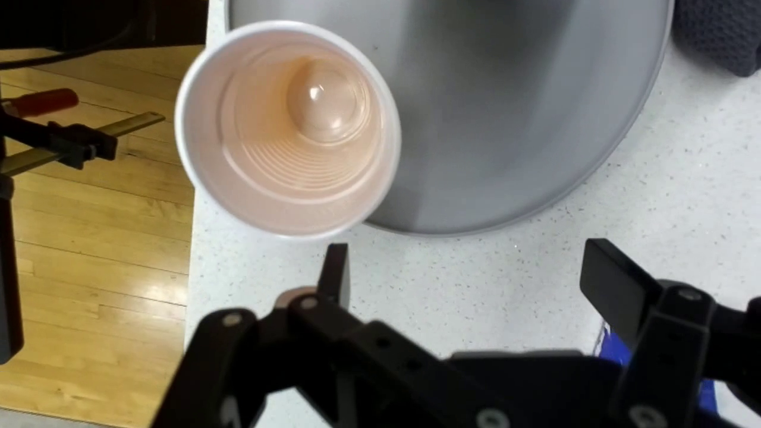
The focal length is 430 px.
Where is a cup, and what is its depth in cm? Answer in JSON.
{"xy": [289, 128], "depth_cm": 28.5}
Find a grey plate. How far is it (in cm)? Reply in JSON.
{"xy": [519, 76], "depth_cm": 28.2}
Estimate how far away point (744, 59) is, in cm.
24.2
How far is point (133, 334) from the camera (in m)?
1.44
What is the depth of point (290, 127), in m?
0.29
